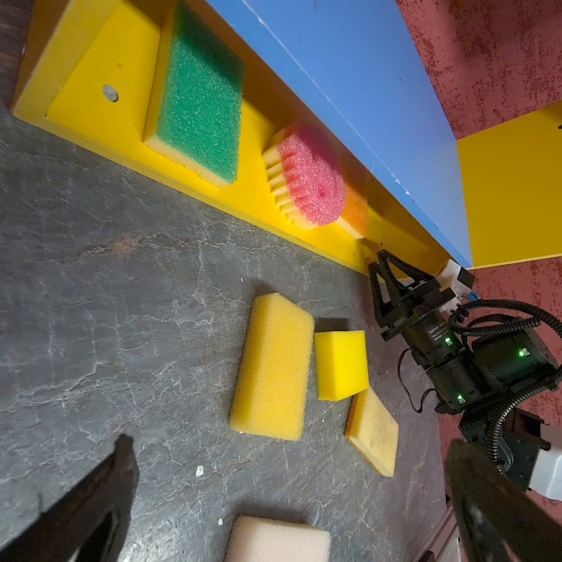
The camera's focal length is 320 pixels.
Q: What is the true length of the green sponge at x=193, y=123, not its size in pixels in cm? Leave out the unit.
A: 11.6
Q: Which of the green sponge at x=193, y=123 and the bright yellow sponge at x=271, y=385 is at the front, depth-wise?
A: green sponge
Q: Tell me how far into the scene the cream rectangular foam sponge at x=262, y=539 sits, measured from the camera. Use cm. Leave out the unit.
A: 24.1
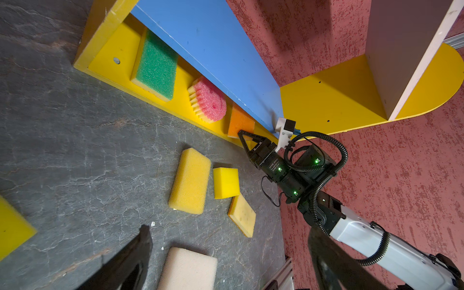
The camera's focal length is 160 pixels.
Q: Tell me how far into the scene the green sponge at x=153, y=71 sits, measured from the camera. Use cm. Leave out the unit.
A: 29.1
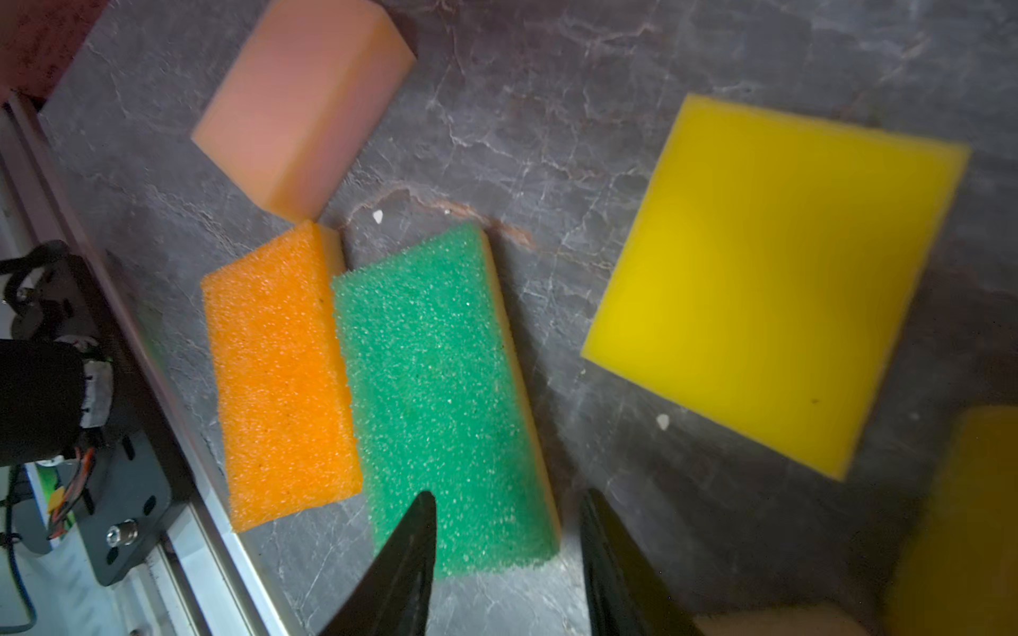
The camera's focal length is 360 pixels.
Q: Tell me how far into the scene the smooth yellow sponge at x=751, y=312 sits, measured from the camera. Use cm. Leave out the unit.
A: 10.1
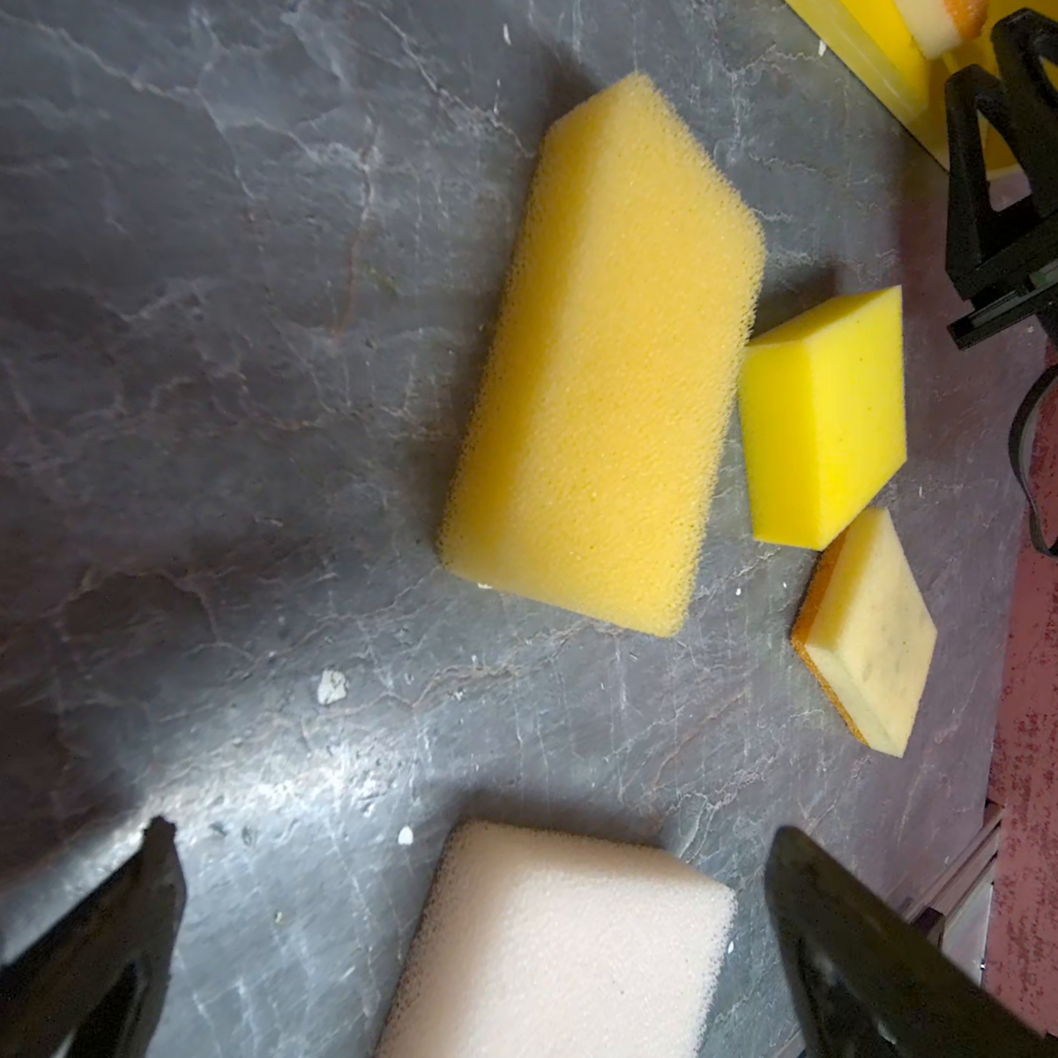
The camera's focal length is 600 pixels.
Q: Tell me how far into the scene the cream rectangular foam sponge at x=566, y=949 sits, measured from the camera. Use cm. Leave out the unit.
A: 14.8
